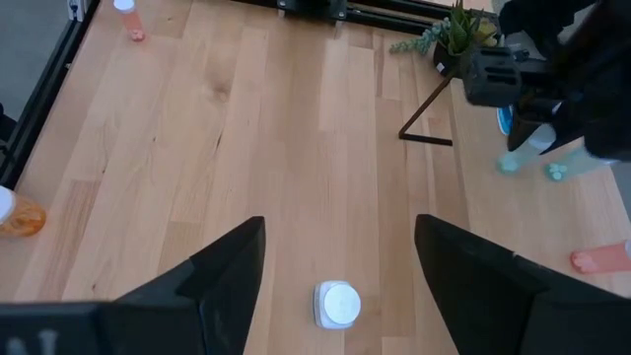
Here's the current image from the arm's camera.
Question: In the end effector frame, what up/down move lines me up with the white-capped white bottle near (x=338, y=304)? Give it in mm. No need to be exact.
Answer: Down 184 mm

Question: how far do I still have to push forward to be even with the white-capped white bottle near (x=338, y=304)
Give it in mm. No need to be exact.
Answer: Roughly 161 mm

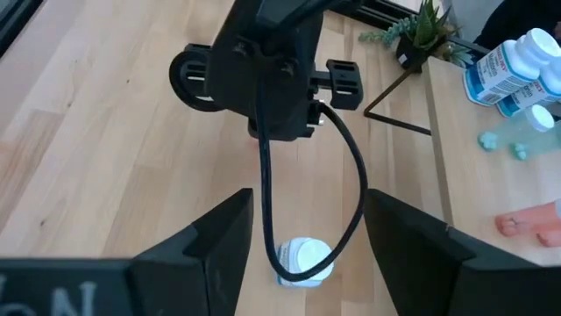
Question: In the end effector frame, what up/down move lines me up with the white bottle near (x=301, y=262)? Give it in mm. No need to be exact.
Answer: Down 138 mm

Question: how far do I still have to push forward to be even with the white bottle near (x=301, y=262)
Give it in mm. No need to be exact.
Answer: Roughly 124 mm

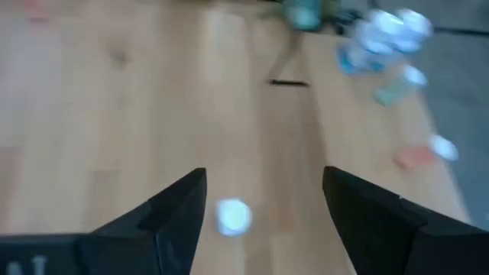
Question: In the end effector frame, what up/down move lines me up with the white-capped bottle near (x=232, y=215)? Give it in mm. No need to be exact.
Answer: Down 160 mm

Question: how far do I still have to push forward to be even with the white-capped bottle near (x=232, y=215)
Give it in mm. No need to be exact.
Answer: Roughly 171 mm

